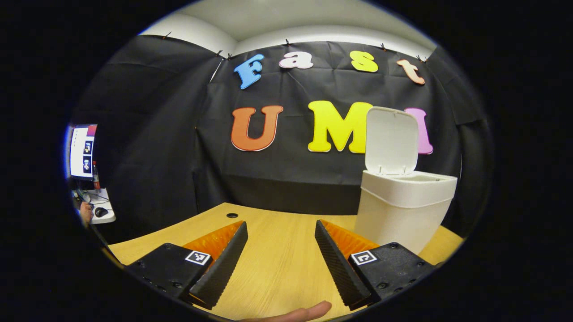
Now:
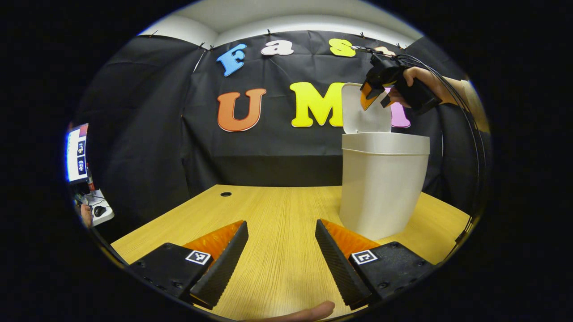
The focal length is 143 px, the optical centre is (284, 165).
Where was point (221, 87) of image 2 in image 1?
[237, 101]
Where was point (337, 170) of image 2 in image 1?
[353, 200]
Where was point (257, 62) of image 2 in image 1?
[275, 75]
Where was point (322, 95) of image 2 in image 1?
[342, 117]
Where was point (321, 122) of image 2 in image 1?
[340, 148]
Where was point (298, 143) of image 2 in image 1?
[314, 169]
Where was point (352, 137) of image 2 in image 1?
[375, 178]
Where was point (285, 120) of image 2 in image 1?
[302, 143]
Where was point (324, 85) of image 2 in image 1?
[345, 105]
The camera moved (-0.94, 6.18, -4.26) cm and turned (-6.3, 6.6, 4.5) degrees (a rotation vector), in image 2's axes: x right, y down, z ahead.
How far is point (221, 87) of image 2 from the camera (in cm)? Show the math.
In image 1: (237, 101)
Lens distortion: too large to triangulate
Estimated depth ≈ 68.7 cm
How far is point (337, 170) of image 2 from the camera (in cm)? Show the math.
In image 1: (353, 200)
Lens distortion: too large to triangulate
Estimated depth ≈ 67.2 cm
